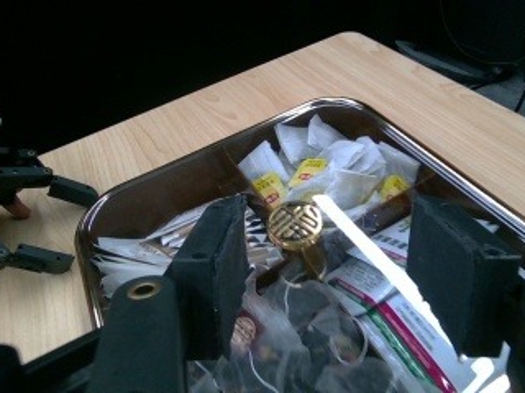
Give me the width of the round gold token at 294,221, please. Answer in metres.
Answer: 0.031 metres
